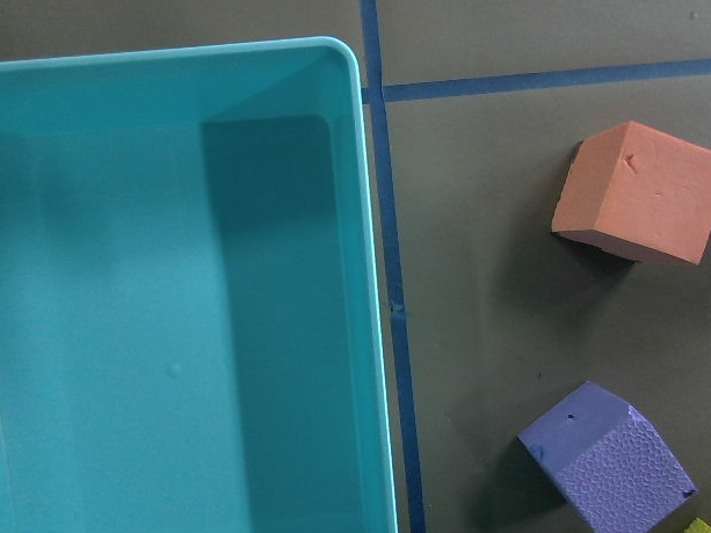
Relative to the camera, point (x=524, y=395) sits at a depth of 355mm.
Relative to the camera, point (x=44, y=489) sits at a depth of 338mm.
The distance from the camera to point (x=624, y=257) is 345mm.
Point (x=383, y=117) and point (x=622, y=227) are 153mm apart.
